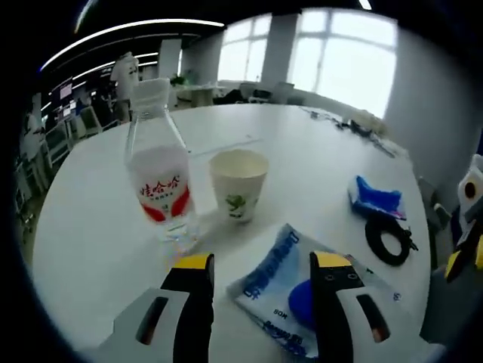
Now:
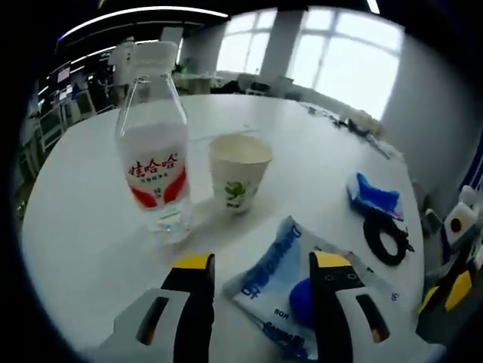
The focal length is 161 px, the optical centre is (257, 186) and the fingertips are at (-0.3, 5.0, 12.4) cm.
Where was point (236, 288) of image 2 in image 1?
[238, 290]
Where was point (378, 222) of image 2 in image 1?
[380, 224]
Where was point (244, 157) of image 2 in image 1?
[243, 172]
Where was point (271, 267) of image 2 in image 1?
[271, 271]
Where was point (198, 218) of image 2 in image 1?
[204, 228]
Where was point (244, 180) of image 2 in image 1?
[243, 193]
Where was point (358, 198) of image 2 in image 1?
[359, 201]
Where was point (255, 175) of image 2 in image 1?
[253, 187]
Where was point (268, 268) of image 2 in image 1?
[268, 272]
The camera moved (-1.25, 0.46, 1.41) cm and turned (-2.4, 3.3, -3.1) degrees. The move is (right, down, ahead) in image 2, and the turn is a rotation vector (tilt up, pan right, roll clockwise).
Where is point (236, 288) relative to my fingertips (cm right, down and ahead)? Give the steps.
In image 1: (238, 290)
Lens distortion: too large to triangulate
Depth ≈ 11.6 cm
Right of the camera ≈ -1.7 cm
Down from the camera ≈ 8.6 cm
From the fingertips = (right, down, depth) − fingertips = (-1.7, 8.6, 11.6) − (-0.3, 5.0, 12.4) = (-1.4, 3.6, -0.8) cm
Would closing now pinch that exact spot? no
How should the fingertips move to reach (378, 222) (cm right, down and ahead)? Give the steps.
In image 1: (380, 224)
Lens distortion: noticeable, but triangulation still works here
Without the rotation = (380, 224) rotated by (2.4, -3.3, 3.1) degrees = (363, 222)
Parallax in x = 363 − 378 = -15 px
Pixels from centre = 363 − 257 = 106 px
Depth = (focal length × move right − pixels from centre × move ahead) ÷ parallax = (161 × (-1.25) − 106 × 1.41) ÷ (-15) = (-201.25 − 149.46) ÷ (-15) = -350.71 ÷ (-15) = 23.4 cm
Right of the camera ≈ 22.9 cm
Down from the camera ≈ 6.7 cm
From the fingertips = (right, down, depth) − fingertips = (22.9, 6.7, 23.4) − (-0.3, 5.0, 12.4) = (23.2, 1.7, 11.0) cm
Would closing now pinch that exact spot? no
